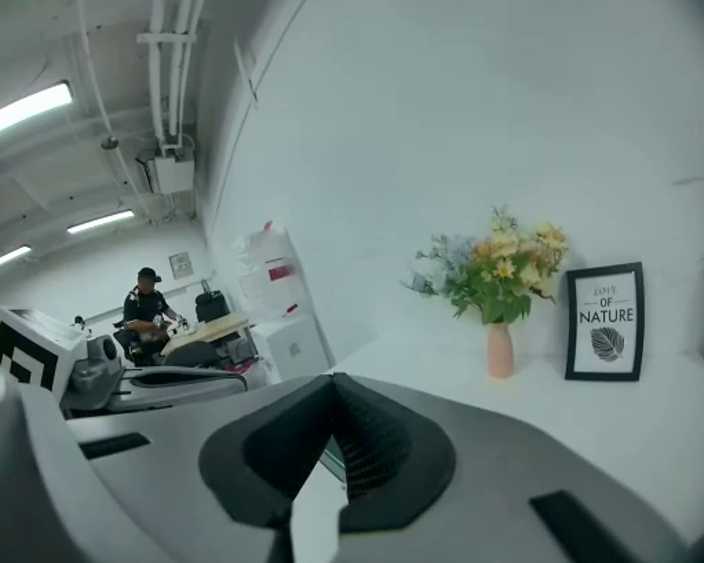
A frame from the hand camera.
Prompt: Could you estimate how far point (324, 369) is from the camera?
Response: It's roughly 108.1 centimetres from the lens.

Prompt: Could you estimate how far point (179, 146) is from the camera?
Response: It's roughly 154.9 centimetres from the lens.

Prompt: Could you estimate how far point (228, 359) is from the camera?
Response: It's roughly 269.9 centimetres from the lens.

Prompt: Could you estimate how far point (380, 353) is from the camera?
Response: It's roughly 65.2 centimetres from the lens.

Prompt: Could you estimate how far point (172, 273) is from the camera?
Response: It's roughly 343.7 centimetres from the lens.

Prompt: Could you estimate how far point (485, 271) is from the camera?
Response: It's roughly 27.8 centimetres from the lens.

